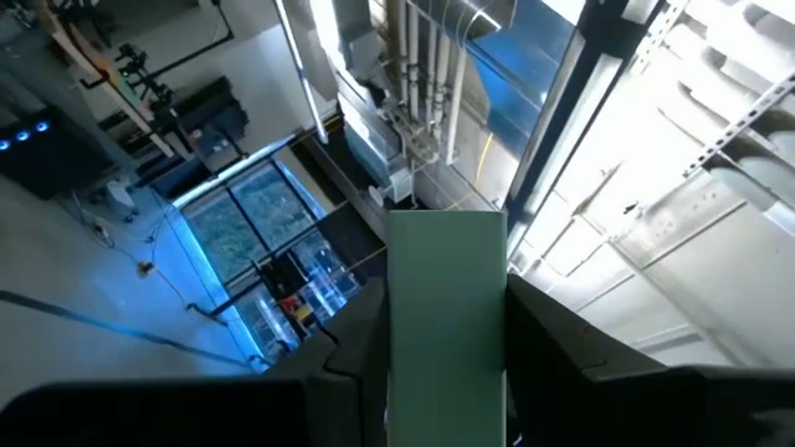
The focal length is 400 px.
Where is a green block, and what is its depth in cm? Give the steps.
Location: (445, 242)
Endpoints: (390, 329), (502, 329)
Size in the image = 502 - 390 = 112 px
Real size ~ 2.6 cm
Distance = focal length * real size / size in the image = 400 * 2.6 / 112 = 9.3 cm
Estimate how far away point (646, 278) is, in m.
3.014
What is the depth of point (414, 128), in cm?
450.0
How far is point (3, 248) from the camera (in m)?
2.206
